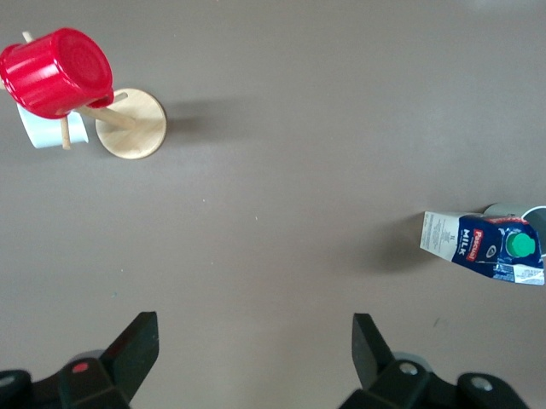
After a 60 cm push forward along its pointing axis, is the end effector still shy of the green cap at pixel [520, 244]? no
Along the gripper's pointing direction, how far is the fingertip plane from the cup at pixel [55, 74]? 15.0 cm
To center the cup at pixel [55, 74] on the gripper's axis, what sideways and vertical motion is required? 19.1 cm to the left and 17.2 cm up
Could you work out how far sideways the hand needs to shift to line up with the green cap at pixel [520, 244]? 32.7 cm to the right
